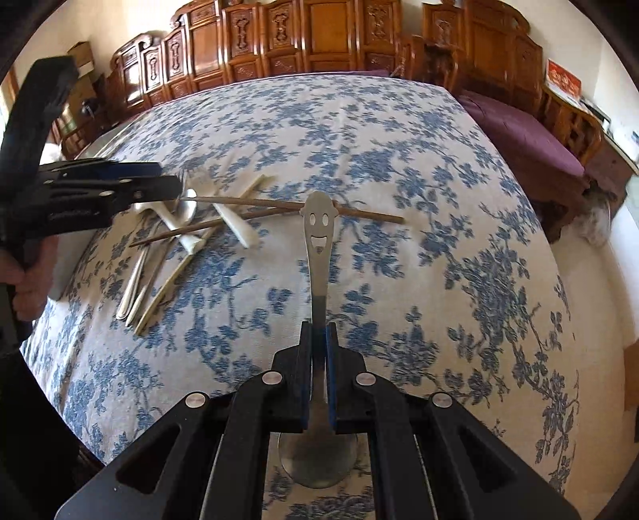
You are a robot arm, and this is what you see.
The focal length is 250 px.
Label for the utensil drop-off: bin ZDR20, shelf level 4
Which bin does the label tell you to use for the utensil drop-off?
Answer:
The label says to use bin ZDR20.
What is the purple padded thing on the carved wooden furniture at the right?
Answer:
A seat cushion
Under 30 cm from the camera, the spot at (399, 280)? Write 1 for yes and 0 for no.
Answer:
1
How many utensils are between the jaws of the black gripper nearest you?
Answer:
There is one utensil between the jaws.
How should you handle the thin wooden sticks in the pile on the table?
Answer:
Grip gently around the middle
